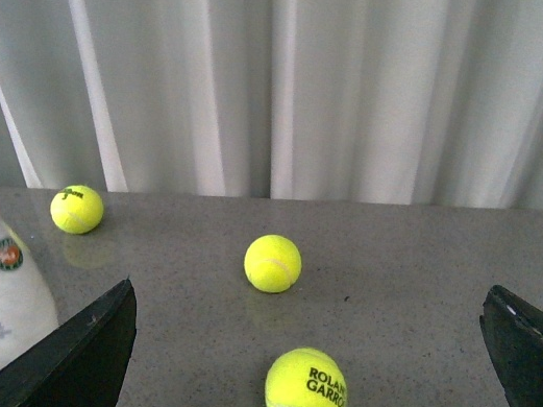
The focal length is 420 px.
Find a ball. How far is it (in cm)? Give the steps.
Position in the image: (306, 391)
Edges: (265, 393), (347, 393)
Apparent span = 347 − 265 = 82 px
True span ≈ 6.7 cm
Depth = focal length × true span / apparent span = 420 × 6.7 / 82 = 34.3 cm
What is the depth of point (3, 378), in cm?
6.8
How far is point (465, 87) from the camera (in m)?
0.613
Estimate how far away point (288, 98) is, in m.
0.596
